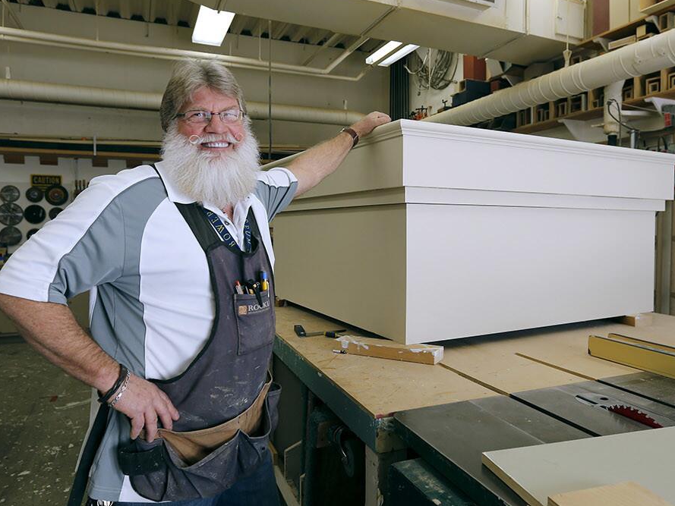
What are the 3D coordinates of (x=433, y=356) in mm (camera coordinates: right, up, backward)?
(286, -311, -1460)

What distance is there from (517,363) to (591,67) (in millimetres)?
2658

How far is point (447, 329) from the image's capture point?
1631 mm

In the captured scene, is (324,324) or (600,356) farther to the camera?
(324,324)

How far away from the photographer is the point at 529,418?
3.43 feet

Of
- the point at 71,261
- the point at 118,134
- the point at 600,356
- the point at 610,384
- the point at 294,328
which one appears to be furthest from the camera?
the point at 118,134

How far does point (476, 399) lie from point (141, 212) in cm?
90

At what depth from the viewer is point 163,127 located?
1.44m

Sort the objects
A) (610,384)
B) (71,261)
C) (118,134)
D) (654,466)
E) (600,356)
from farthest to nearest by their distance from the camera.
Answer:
(118,134) → (600,356) → (610,384) → (71,261) → (654,466)

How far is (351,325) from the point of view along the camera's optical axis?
1.91 m

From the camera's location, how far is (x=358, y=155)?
1745 millimetres

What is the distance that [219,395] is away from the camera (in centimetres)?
119

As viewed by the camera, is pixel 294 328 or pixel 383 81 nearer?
pixel 294 328

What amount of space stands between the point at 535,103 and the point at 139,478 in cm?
389

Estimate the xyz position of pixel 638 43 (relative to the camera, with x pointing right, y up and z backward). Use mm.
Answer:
(1843, 1285, -2988)

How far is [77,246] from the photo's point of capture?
41.0 inches

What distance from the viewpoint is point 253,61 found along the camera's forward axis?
18.9ft

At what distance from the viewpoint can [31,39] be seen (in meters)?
5.19

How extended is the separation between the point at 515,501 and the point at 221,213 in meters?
0.91

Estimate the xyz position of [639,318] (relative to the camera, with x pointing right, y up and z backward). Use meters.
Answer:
(1.29, -0.28, -2.07)

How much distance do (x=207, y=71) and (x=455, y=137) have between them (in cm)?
77

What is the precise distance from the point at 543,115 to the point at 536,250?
123 inches

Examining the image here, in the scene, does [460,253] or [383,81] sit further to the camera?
[383,81]
